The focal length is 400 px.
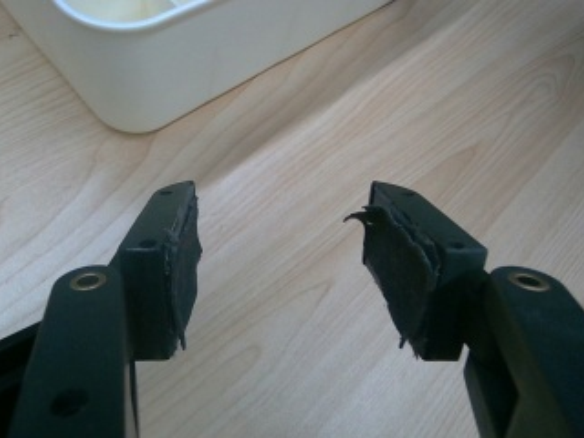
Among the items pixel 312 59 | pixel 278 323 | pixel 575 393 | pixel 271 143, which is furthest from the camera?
pixel 312 59

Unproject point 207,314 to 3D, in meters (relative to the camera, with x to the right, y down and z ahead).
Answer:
(-0.039, 0.044, 0.180)

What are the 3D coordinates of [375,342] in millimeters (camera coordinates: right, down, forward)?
(39, 59, 195)

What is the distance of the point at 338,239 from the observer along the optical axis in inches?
8.44

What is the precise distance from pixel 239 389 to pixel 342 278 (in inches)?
2.91

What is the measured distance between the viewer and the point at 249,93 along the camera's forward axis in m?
0.242

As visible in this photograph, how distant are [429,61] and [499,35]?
8.1 centimetres

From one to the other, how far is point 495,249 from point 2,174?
0.877ft

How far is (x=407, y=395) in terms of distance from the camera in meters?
0.189

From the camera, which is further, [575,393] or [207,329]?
[207,329]

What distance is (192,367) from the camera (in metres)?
0.168

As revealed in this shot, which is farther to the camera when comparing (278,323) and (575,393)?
(278,323)

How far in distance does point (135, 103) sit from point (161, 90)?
14 mm

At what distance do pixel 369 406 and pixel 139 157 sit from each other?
0.545 feet

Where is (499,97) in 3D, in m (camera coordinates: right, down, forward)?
(0.148, -0.087, 0.298)

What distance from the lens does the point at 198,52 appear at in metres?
0.183

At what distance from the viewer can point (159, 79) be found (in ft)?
0.583

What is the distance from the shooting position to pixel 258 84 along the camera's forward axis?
9.73 inches

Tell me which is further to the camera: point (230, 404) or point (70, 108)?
point (70, 108)

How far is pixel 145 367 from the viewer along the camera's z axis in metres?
0.163

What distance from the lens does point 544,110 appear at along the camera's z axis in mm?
304

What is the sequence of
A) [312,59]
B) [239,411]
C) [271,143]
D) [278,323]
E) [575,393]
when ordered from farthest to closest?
[312,59] → [271,143] → [278,323] → [239,411] → [575,393]

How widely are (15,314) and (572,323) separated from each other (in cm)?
18.8
